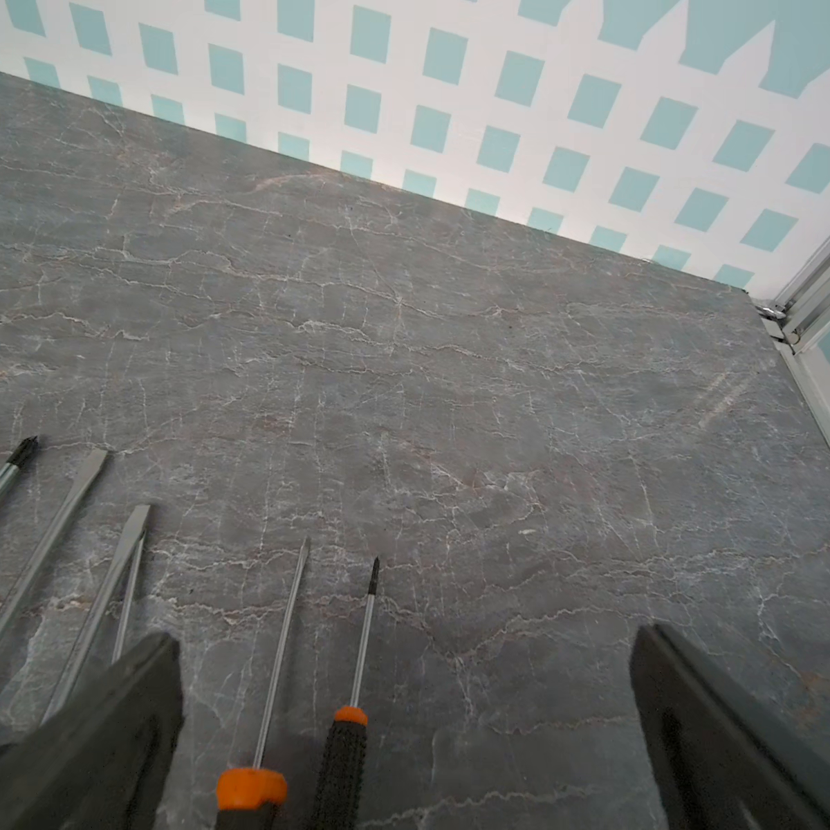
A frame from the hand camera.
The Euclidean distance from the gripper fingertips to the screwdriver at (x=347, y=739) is seven centimetres.
